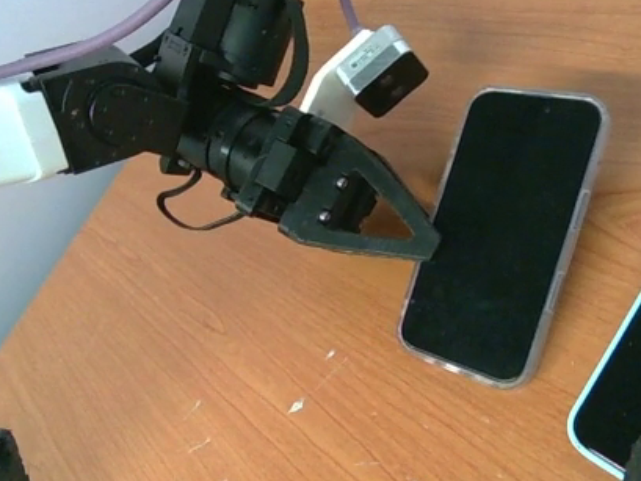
Question: As a diptych made by cutting this image in two, which panel omits the phone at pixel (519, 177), right or left?
Answer: left

Question: After turning this image 90 degrees to the left, is the phone in the bottom or top half?
Answer: top

